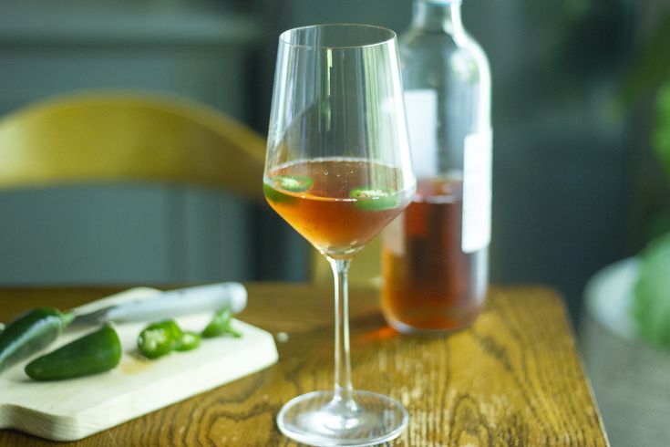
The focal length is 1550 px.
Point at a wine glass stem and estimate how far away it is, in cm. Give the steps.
Pixel: (343, 337)
Edges: (339, 260), (348, 410)
Size in pixels = √((348 − 339)² + (410 − 260)²) = 150 px
True size ≈ 9.6 cm
Depth = focal length × true size / size in pixels = 1550 × 9.6 / 150 = 99.2 cm
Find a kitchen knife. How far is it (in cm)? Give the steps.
Pixel: (169, 304)
Edges: (76, 317), (245, 293)
Size in pixels = √((245 − 76)² + (317 − 293)²) = 171 px
True size ≈ 12.2 cm
Depth = focal length × true size / size in pixels = 1550 × 12.2 / 171 = 110.6 cm
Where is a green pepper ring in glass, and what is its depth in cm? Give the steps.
Pixel: (286, 186)
Edges: (263, 192), (314, 181)
Size in pixels = √((314 − 263)² + (192 − 181)²) = 52 px
True size ≈ 3.1 cm
Depth = focal length × true size / size in pixels = 1550 × 3.1 / 52 = 92.4 cm
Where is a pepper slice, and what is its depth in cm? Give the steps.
Pixel: (79, 357)
Edges: (27, 374), (120, 343)
Size in pixels = √((120 − 27)² + (374 − 343)²) = 98 px
True size ≈ 6.4 cm
Depth = focal length × true size / size in pixels = 1550 × 6.4 / 98 = 101.2 cm
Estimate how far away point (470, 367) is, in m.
1.067
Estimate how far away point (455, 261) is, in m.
1.112
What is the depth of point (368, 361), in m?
1.080
